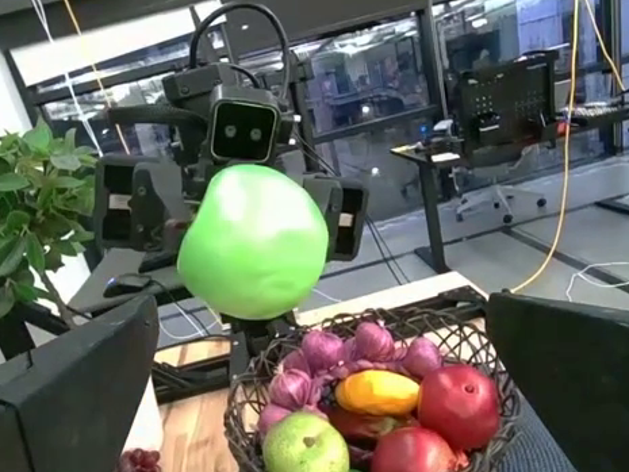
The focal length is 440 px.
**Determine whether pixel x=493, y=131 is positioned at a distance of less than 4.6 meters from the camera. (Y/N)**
Y

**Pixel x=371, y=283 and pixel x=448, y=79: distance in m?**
The vector from pixel x=371, y=283 to pixel x=448, y=79 has a length of 1.93 meters.

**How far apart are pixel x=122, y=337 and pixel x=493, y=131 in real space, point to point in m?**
The 3D distance between pixel x=122, y=337 and pixel x=493, y=131 comes to 2.45 meters.

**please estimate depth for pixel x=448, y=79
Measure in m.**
Measured from the camera, pixel x=448, y=79 is 3.69 meters away.

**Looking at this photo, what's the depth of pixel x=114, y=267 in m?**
Along the camera's viewing axis, pixel x=114, y=267 is 1.23 meters out.

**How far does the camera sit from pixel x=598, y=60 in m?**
The range from the camera to pixel x=598, y=60 is 3.87 meters.

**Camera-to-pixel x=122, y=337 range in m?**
In camera coordinates, pixel x=122, y=337 has a depth of 0.08 meters.

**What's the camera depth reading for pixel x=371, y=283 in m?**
Pixel x=371, y=283 appears at a camera distance of 2.90 meters.

